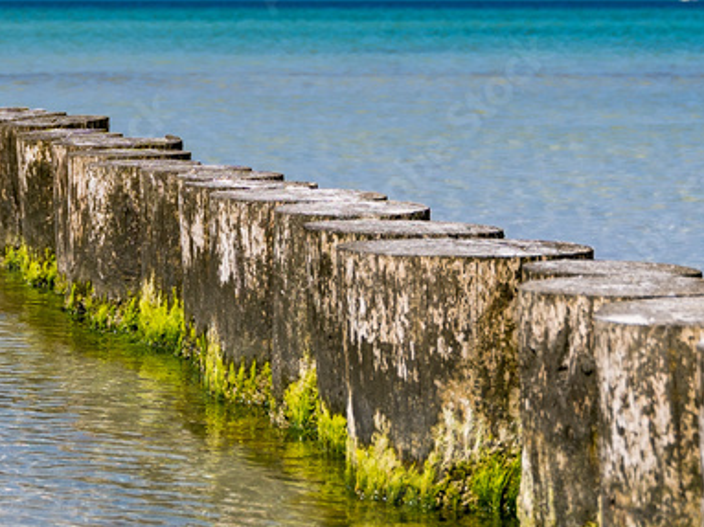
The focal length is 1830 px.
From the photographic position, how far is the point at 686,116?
24.4m

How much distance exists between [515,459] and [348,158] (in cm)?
1289

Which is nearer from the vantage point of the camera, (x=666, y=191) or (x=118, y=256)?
(x=118, y=256)

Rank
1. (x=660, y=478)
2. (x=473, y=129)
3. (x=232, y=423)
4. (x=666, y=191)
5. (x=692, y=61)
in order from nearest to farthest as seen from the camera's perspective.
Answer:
(x=660, y=478) → (x=232, y=423) → (x=666, y=191) → (x=473, y=129) → (x=692, y=61)

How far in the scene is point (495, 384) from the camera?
5.04 metres

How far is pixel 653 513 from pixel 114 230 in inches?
169

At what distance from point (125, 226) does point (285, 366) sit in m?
1.98

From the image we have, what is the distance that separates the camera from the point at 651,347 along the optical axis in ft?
13.7

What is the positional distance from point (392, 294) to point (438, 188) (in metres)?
10.0

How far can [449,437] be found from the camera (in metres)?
5.13

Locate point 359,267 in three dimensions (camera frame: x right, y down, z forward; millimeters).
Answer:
(20, 10, 5301)

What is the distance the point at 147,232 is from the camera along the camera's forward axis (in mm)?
7731

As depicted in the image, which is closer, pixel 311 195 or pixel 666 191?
pixel 311 195

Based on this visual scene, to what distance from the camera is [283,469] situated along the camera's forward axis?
5.86 meters

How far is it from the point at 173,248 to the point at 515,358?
8.91 feet

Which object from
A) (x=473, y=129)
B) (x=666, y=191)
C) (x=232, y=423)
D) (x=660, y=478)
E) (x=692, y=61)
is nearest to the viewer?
(x=660, y=478)

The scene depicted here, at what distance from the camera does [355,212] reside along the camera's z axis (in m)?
6.43

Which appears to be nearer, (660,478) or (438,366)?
(660,478)

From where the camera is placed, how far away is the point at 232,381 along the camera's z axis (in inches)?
265

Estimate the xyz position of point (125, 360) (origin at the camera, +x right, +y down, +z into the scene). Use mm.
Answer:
(-940, 406, 7588)

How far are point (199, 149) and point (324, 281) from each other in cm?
1336

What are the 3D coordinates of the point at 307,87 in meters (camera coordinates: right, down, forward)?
(-0.78, -3.10, 32.08)

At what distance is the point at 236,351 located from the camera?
668 centimetres
